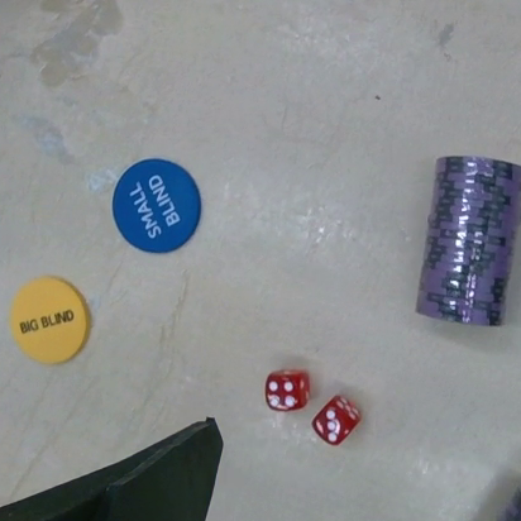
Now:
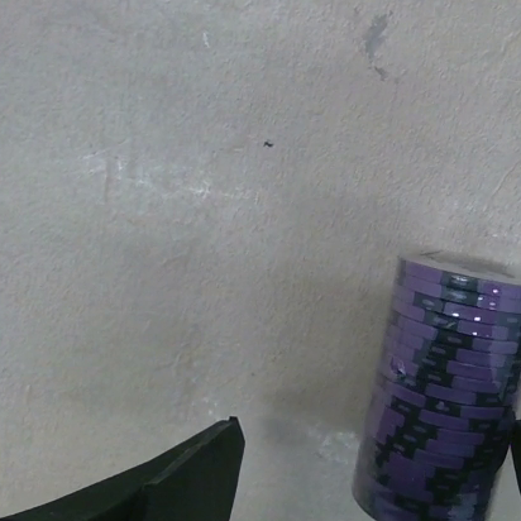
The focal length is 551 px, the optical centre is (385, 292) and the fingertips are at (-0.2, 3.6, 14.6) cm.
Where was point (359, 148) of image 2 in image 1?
[431, 101]
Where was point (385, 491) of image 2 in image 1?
[423, 293]
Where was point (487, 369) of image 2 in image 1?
[473, 209]
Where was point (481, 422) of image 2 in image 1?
[472, 243]
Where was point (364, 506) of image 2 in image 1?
[417, 309]
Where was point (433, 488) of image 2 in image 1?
[445, 285]
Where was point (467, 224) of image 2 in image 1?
[496, 150]
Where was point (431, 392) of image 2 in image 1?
[442, 226]
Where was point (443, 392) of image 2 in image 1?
[448, 225]
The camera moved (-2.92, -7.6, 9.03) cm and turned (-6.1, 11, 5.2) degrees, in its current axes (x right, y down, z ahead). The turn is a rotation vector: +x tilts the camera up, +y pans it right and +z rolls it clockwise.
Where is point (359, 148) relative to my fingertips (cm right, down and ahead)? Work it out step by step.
Match in image 1: (431, 101)
Lens distortion: small
Corrected for the turn = (431, 101) rotated by (6.1, -11, -5.2) degrees = (303, 32)
Parallax in y = 32 − 148 = -116 px
Pixels from centre = 32 − 292 = -260 px
Depth = (focal length × move down − pixels from centre × move ahead) ÷ parallax = (551 × (-7.6) − (-260) × 9.03) ÷ (-116) = (-4187.6 − (-2347.8)) ÷ (-116) = -1839.8 ÷ (-116) = 15.9 cm
Right of the camera = (x − centre x) × depth ÷ focal length = (359 − 385) × 15.9 ÷ 551 = -0.8 cm
Down from the camera = (y − centre y) × depth ÷ focal length = (148 − 292) × 15.9 ÷ 551 = -4.2 cm
Offset = (right, down, depth) − fingertips = (-0.8, -4.2, 15.9) − (-0.2, 3.6, 14.6) = (-0.6, -7.8, 1.3) cm
Between the fingers? no
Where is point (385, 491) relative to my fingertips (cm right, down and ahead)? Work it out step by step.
Match in image 1: (423, 293)
Lens distortion: small
Corrected for the turn = (423, 293) rotated by (6.1, -11, -5.2) degrees = (314, 235)
Parallax in y = 235 − 491 = -256 px
Pixels from centre = 235 − 292 = -57 px
Depth = (focal length × move down − pixels from centre × move ahead) ÷ parallax = (551 × (-7.6) − (-57) × 9.03) ÷ (-256) = (-4187.6 − (-514.71)) ÷ (-256) = -3672.89 ÷ (-256) = 14.3 cm
Right of the camera = (x − centre x) × depth ÷ focal length = (385 − 385) × 14.3 ÷ 551 = 0.0 cm
Down from the camera = (y − centre y) × depth ÷ focal length = (491 − 292) × 14.3 ÷ 551 = 5.2 cm
Offset = (right, down, depth) − fingertips = (0.0, 5.2, 14.3) − (-0.2, 3.6, 14.6) = (0.2, 1.6, -0.3) cm
Between the fingers? maybe
